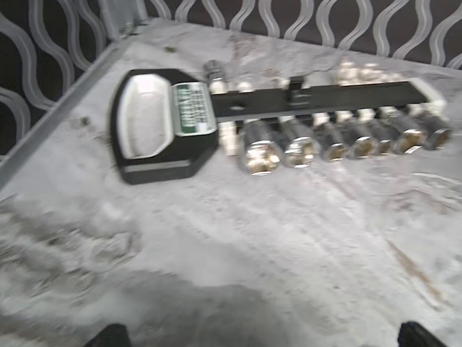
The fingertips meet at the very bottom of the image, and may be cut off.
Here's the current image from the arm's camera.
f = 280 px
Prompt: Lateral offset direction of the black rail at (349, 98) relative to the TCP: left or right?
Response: From what I can see, right.

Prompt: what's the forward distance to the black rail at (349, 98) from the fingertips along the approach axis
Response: Still 0.223 metres.

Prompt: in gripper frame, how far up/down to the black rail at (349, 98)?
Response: You'd move 0.029 metres up.

